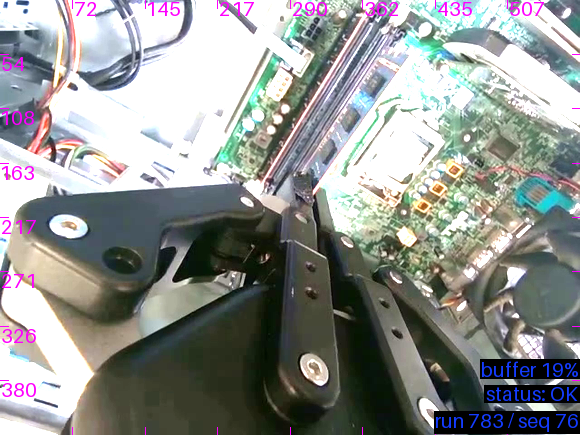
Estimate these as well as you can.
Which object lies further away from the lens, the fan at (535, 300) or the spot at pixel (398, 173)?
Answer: spot at pixel (398, 173)
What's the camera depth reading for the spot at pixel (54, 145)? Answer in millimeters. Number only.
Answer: 244
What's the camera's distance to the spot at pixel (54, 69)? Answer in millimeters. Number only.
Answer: 220
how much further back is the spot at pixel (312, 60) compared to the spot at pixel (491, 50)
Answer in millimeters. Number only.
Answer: 61
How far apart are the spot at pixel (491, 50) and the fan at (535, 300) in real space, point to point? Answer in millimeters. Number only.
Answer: 155
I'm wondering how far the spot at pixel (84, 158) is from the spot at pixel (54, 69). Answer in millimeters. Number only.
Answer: 80
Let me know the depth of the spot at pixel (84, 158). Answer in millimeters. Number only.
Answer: 283
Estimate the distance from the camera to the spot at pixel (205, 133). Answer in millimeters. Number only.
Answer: 275
